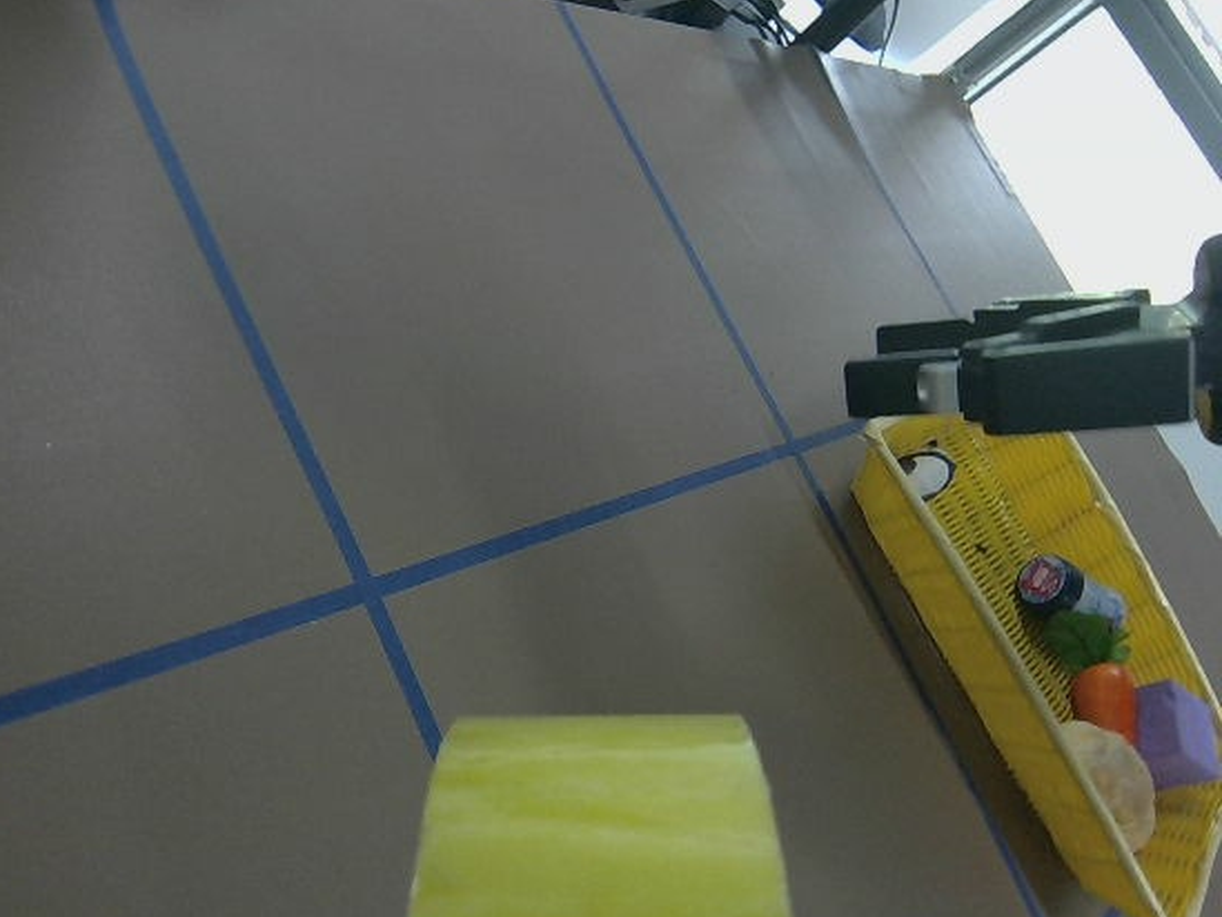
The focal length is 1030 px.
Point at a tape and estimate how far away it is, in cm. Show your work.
Location: (602, 873)
Endpoints: (417, 864), (782, 864)
Apparent size = 782 − 417 = 365 px
Physical size ≈ 4.4 cm
Distance = focal length × physical size ÷ apparent size = 1030 × 4.4 ÷ 365 = 12.4 cm
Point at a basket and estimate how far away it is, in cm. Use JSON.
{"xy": [1027, 499], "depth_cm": 89.6}
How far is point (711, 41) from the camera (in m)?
0.964
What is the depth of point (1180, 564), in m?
1.145
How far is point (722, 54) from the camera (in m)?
0.969
